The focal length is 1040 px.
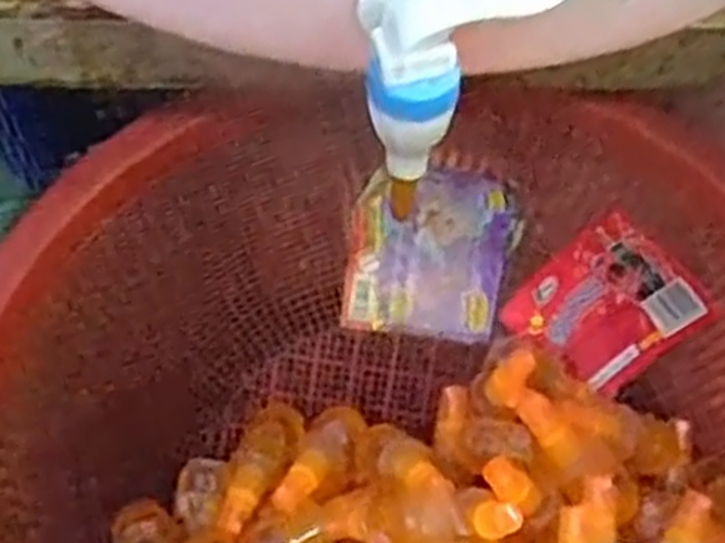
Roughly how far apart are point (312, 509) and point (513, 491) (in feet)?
0.37

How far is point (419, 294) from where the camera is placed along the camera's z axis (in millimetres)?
618

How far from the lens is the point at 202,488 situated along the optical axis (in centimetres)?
56.2

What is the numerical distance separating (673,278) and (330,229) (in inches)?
7.44

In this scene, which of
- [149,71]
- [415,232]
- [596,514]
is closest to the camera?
[149,71]

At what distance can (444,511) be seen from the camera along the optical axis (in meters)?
0.49

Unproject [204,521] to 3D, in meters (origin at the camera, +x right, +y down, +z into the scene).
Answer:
(-0.083, 0.132, 0.550)

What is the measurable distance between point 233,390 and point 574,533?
0.22 metres

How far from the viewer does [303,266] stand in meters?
0.59

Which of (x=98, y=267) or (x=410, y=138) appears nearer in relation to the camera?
(x=410, y=138)

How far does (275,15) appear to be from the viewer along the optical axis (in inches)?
13.18

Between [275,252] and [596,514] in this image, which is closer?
[596,514]

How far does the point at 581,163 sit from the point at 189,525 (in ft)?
0.92

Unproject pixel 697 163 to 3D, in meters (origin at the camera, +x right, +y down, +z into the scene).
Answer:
(0.157, -0.051, 0.482)

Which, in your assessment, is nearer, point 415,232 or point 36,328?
point 36,328

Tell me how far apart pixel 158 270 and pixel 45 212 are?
0.09m

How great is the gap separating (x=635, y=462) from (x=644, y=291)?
0.09 meters

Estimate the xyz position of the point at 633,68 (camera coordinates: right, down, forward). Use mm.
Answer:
(115, -86, 436)

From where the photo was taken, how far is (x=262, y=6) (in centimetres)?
33.5

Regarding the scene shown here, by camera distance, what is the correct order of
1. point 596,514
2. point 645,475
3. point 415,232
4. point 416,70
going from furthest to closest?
point 415,232
point 645,475
point 596,514
point 416,70

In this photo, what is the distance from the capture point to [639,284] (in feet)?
1.84

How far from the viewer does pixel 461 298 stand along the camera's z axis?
24.28 inches

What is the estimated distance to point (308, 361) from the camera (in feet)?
2.00
